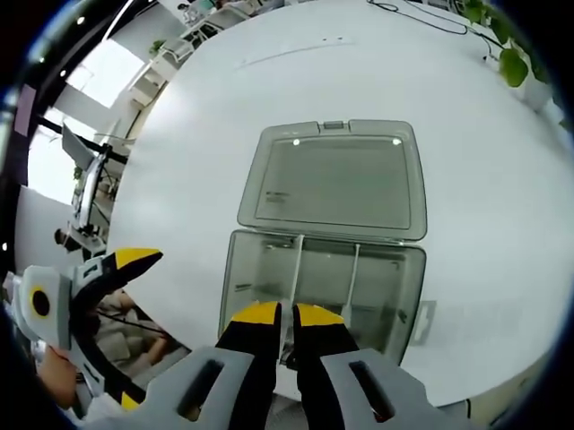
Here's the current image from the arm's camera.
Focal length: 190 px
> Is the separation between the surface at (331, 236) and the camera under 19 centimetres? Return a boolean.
true
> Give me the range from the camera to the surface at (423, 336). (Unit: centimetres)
Depth: 9.3 centimetres.
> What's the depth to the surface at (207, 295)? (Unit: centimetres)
The depth is 21.6 centimetres.
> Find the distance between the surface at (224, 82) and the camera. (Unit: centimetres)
It's 32.7 centimetres away.
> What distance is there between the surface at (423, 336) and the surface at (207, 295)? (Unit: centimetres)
I'd say 23.8 centimetres.
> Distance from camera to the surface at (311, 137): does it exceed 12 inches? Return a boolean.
false
